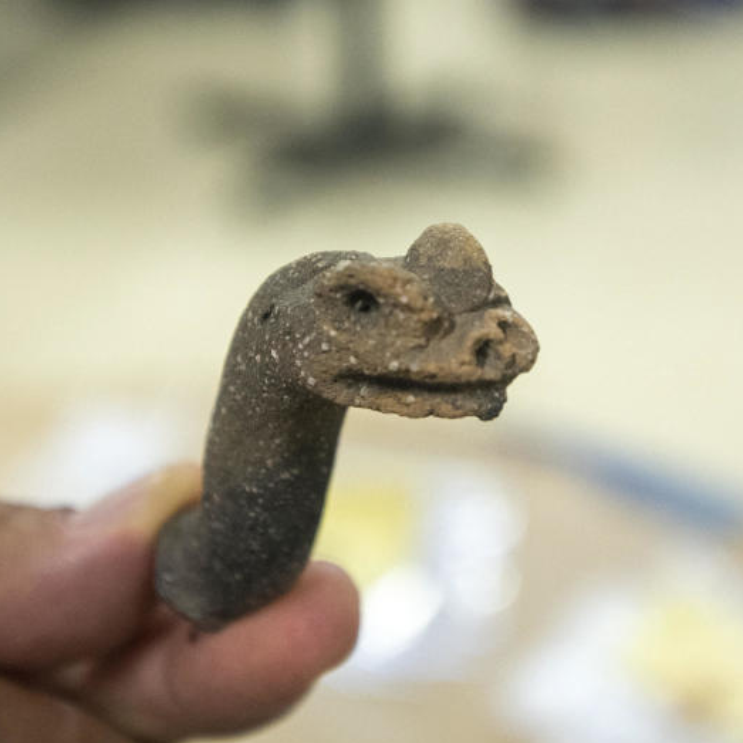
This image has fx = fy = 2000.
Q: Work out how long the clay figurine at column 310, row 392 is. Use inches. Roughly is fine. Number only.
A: 2
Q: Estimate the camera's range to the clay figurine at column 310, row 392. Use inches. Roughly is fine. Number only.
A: 8
